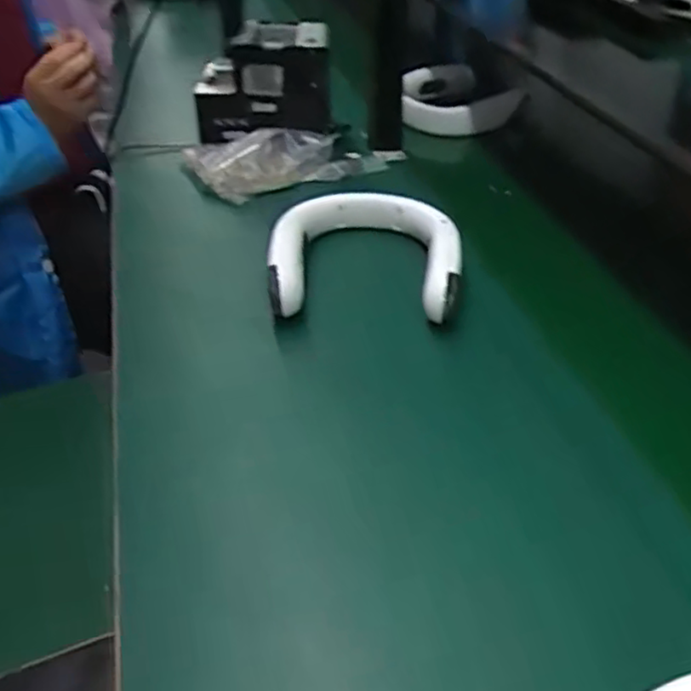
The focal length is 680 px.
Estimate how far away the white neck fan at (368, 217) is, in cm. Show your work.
Edge pixels: (266, 253), (462, 262)
True span ≈ 19.9 cm
Span in the image = √((462 - 266)² + (262 - 253)²) = 196 px
Distance from the camera = focal length × true span / span in the image = 680 × 19.9 / 196 = 69.0 cm
